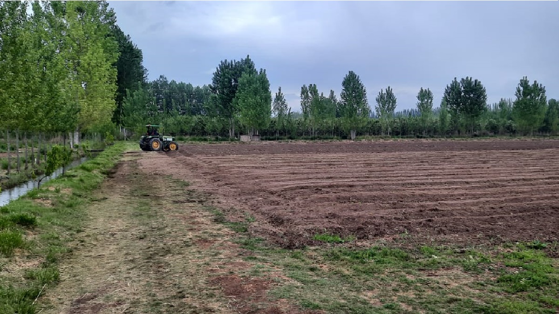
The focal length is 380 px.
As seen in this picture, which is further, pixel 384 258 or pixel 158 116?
pixel 158 116

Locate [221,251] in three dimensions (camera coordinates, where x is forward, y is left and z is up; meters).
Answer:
(6.72, 1.01, -1.67)

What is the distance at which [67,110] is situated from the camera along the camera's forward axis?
2436 cm

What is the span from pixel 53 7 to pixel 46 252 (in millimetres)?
35659

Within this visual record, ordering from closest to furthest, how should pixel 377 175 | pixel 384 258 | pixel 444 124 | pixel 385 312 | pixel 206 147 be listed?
pixel 385 312
pixel 384 258
pixel 377 175
pixel 206 147
pixel 444 124

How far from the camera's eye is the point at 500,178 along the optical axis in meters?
15.2

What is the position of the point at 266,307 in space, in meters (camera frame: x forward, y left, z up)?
(4.56, 0.15, -1.80)

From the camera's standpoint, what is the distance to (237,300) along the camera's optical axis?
4.76m

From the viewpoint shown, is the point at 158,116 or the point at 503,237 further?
the point at 158,116

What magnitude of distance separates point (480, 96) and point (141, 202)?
2991 inches

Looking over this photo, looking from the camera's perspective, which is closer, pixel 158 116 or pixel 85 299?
pixel 85 299

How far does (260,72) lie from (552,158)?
152 feet

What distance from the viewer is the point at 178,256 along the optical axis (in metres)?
6.47

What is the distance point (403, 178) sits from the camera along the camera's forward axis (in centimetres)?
1539

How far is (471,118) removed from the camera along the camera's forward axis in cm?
7281

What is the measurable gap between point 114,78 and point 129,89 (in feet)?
50.8

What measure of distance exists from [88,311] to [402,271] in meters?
4.32

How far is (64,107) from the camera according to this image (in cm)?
2284

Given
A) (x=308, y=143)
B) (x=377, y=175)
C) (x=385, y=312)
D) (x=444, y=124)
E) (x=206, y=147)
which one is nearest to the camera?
(x=385, y=312)

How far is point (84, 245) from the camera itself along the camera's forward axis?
7.22 m

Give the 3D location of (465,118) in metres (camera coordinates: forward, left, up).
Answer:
(73.00, -35.36, 7.36)

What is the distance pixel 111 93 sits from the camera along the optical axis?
122ft

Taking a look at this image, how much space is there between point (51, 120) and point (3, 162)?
364 cm
